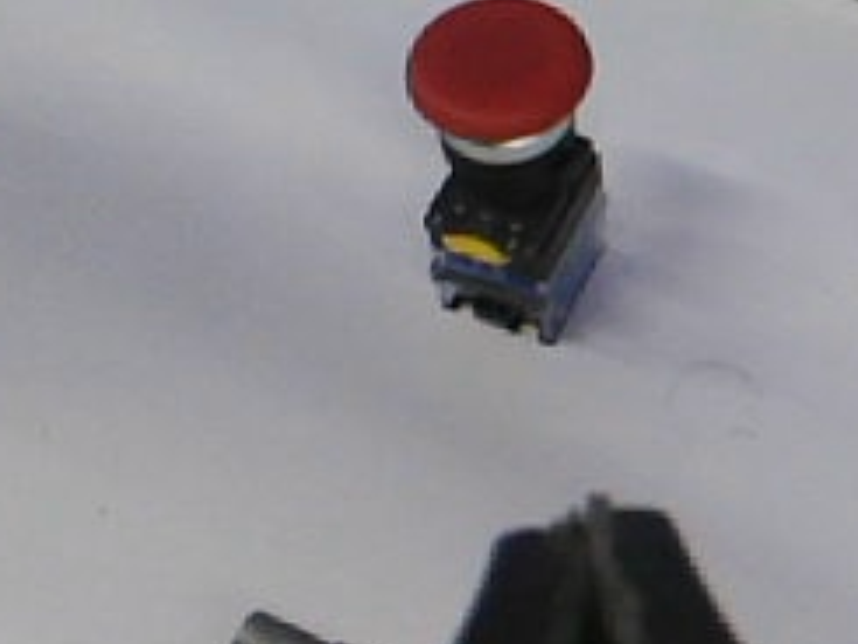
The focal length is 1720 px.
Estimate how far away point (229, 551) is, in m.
0.367
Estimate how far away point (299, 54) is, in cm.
45.8
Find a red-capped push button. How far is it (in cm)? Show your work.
Position in the image: (502, 64)
Endpoints: (407, 70), (593, 70)
Apparent size = 593 - 407 = 186 px
Actual size ≈ 3.8 cm
Depth = focal length · actual size / apparent size = 1720 · 3.8 / 186 = 35.1 cm
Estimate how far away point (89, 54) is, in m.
0.462
